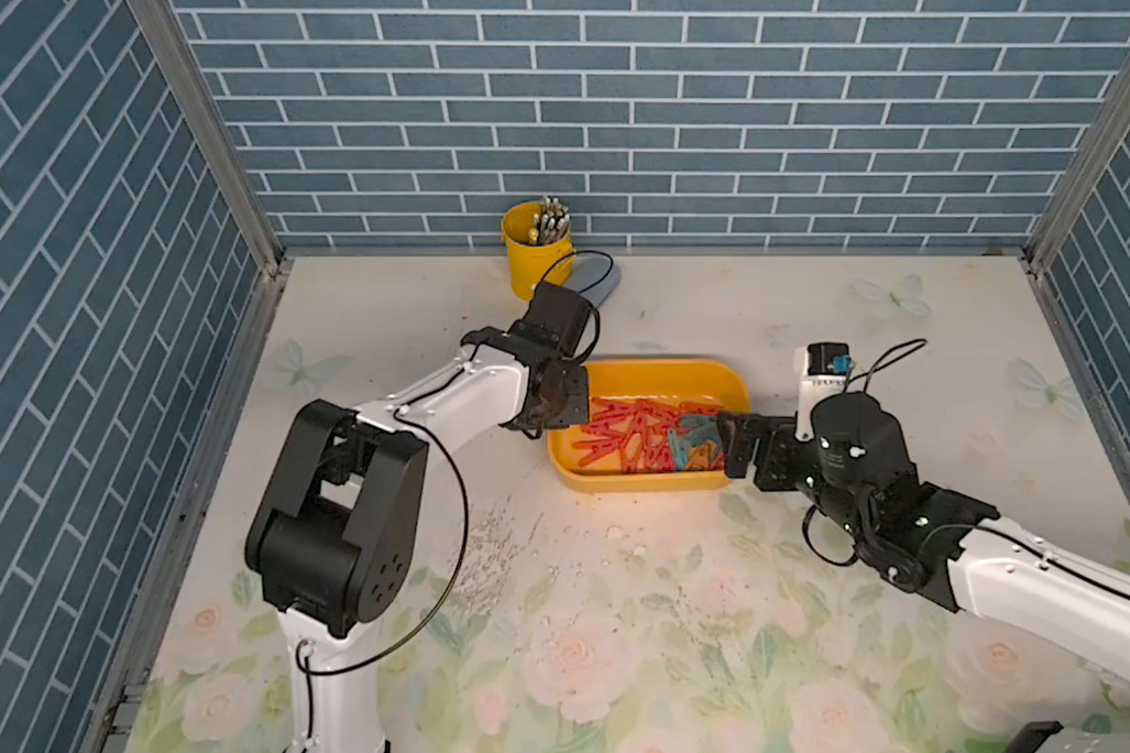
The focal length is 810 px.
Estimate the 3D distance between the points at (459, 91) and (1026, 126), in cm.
76.6
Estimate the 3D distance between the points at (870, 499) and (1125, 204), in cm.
71.0
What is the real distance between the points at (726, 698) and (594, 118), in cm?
72.2
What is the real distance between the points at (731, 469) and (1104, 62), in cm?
74.1
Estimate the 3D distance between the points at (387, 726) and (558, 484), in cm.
30.9
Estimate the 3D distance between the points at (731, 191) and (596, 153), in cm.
20.8
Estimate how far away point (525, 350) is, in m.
0.726
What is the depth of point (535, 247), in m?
1.090
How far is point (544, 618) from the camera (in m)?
0.882
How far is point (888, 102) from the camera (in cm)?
106.8
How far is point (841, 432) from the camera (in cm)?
63.7
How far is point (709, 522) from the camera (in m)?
0.956
